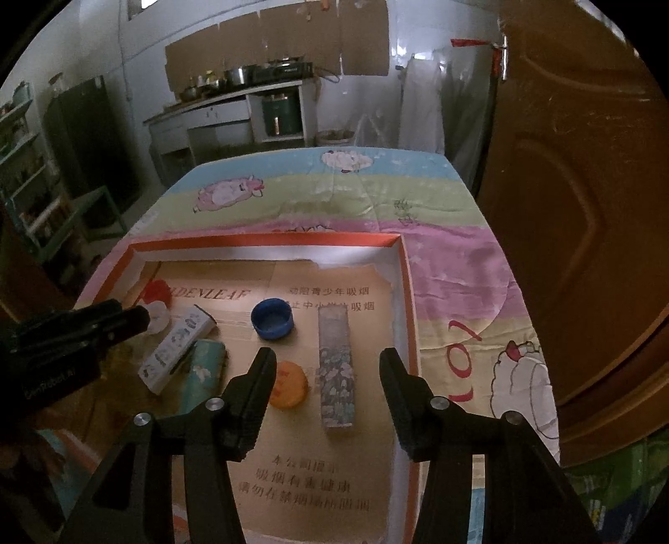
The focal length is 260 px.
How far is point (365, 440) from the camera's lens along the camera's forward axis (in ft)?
0.433

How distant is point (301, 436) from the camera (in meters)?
0.136

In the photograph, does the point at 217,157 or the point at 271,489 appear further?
the point at 217,157

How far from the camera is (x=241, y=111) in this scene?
1226 millimetres

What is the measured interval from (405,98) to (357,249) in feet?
3.982

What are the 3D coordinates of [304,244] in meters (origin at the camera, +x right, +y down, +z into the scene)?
(-0.022, -0.036, 0.218)

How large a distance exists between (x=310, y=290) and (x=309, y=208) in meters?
0.131

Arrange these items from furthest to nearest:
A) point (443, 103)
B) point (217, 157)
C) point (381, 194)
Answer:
point (217, 157) → point (443, 103) → point (381, 194)

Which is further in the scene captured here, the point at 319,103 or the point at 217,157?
the point at 217,157

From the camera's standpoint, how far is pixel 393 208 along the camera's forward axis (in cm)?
29.0

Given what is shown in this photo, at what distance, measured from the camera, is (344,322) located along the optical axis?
166mm

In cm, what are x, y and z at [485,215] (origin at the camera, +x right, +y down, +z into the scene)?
(58.1, -26.6, 81.4)

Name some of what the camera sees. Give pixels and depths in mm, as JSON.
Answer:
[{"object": "orange-rimmed tray", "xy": [408, 293], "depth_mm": 167}, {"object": "floral patterned box", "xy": [335, 368], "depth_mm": 144}, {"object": "orange cap", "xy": [289, 384], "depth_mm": 145}, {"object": "blue cap", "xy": [272, 318], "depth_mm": 185}, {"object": "teal box", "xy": [205, 368], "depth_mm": 153}, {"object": "white box", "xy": [178, 350], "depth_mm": 163}]

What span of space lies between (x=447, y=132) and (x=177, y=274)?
1475 mm

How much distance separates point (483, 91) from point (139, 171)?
295.8 cm

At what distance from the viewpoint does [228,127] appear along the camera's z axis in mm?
1519

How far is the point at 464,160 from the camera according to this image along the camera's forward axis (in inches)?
42.25

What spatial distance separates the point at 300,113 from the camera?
1.314 metres
